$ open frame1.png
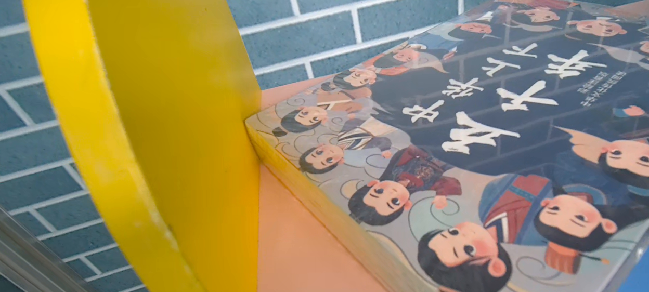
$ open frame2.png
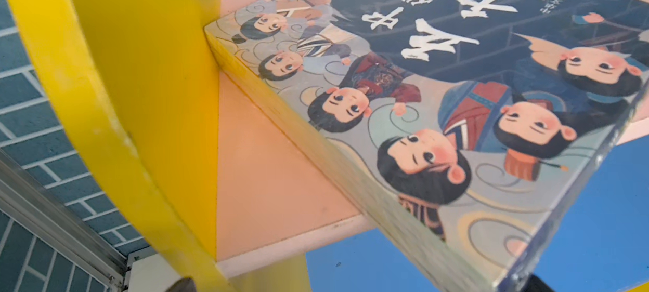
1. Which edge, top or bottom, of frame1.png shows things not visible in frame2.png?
top
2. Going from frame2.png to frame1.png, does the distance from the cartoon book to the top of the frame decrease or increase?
increase
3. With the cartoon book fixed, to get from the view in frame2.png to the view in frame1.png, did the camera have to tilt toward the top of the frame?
yes
